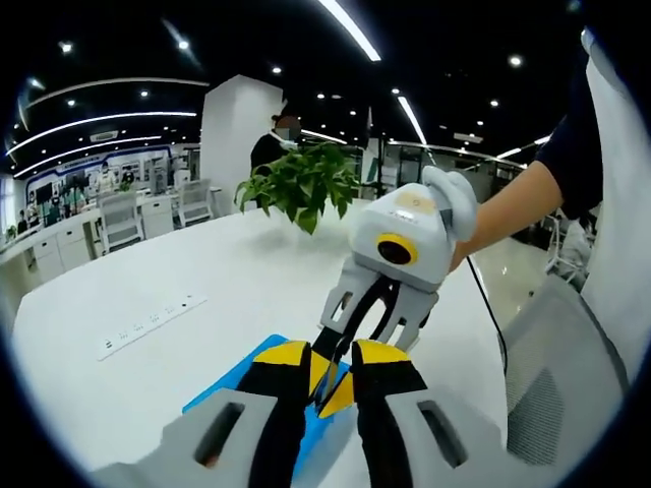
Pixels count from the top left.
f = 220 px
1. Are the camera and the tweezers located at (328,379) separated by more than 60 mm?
Yep.
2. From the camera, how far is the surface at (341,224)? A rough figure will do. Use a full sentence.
The distance between the lens and the surface at (341,224) is 1001 mm.
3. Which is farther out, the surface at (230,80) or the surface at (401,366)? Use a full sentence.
Depth comparison of the surface at (230,80) and the surface at (401,366): the farther is the surface at (230,80).
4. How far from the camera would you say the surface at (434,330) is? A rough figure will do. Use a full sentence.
In this image, the depth of the surface at (434,330) is roughly 338 mm.
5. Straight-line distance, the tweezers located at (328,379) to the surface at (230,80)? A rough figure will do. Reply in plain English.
Straight-line distance, the tweezers located at (328,379) to the surface at (230,80): 3816 mm.
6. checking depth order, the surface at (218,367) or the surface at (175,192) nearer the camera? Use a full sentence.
Of the surface at (218,367) and the surface at (175,192), the lower depth value goes to the surface at (218,367).
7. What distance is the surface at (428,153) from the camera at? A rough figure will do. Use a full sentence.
Looking through the camera, the surface at (428,153) is about 5006 mm away.
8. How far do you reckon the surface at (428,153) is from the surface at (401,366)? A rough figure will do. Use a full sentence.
The surface at (428,153) and the surface at (401,366) are 6144 mm apart.
